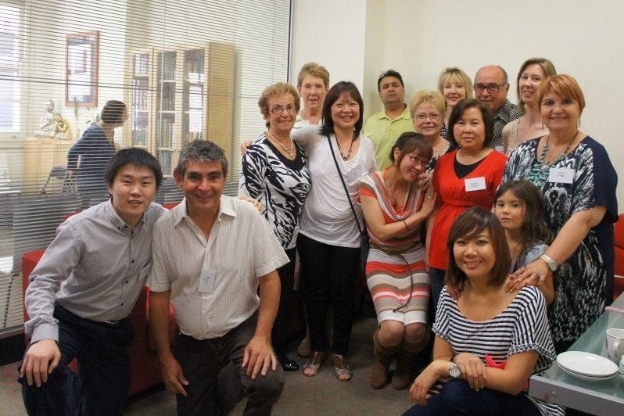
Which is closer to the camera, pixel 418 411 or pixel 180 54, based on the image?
pixel 418 411

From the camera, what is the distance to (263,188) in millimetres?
2723

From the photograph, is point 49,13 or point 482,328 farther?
point 49,13

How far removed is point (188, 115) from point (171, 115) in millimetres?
149

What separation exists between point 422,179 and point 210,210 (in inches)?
44.8

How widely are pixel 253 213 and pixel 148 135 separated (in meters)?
1.86

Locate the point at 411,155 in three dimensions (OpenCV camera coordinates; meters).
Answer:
(0.50, -0.26, 2.65)

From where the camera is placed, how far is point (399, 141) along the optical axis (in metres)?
2.73

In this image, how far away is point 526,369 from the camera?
1.72m

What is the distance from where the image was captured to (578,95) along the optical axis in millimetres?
2096

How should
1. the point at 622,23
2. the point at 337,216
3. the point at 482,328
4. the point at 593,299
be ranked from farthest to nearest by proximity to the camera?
the point at 622,23 > the point at 337,216 > the point at 593,299 > the point at 482,328

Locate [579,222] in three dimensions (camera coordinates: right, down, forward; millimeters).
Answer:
(1037, 56, 2053)

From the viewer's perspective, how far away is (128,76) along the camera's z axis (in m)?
3.54

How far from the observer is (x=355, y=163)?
2850mm

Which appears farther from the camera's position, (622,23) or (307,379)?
(622,23)

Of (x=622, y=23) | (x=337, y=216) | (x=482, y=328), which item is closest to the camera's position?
(x=482, y=328)

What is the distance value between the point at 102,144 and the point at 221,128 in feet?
3.62

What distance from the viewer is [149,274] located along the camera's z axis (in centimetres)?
223

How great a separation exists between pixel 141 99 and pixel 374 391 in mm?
2442

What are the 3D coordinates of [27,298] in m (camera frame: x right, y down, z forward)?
(-1.03, 0.33, 1.91)

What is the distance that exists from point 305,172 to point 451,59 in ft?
7.26

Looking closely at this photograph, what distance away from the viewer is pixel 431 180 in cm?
269

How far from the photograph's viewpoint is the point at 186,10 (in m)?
3.90
